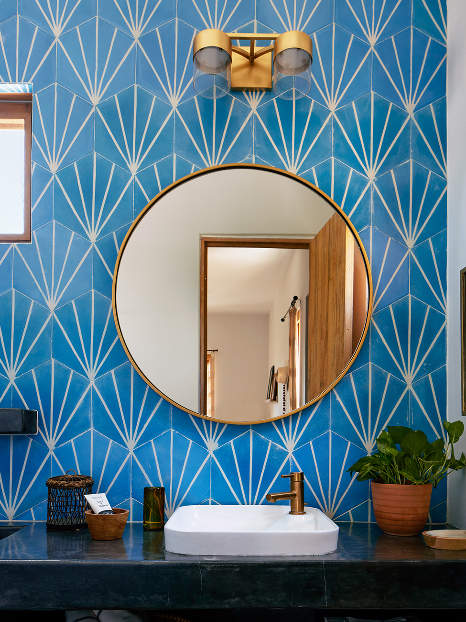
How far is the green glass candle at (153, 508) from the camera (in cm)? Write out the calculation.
Edges: (154, 486), (153, 529)
Real size: about 13.0 cm
Size in pixels = sqrt((154 - 153)^2 + (529 - 486)^2) = 43 px
Focal length: about 520 px
Depth = focal length * real size / size in pixels = 520 * 13.0 / 43 = 157.2 cm
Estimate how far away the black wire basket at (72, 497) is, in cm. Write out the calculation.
Edges: (68, 471), (68, 530)
Real size: about 17.7 cm
Size in pixels = 530 - 471 = 59 px
Depth = focal length * real size / size in pixels = 520 * 17.7 / 59 = 156.0 cm
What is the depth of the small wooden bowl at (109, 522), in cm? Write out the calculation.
Edges: (84, 512), (129, 512)
Real size: about 12.3 cm
Size in pixels = 129 - 84 = 45 px
Depth = focal length * real size / size in pixels = 520 * 12.3 / 45 = 142.1 cm
